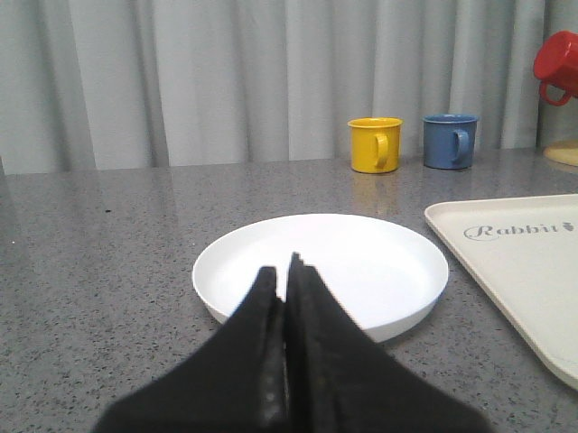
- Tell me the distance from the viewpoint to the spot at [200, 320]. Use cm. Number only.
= 30.0
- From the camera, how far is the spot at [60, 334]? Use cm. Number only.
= 29.4
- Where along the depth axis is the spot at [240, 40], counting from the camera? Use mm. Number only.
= 677
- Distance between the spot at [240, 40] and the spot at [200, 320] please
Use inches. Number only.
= 19.5
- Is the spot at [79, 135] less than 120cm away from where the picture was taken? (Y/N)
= Y.
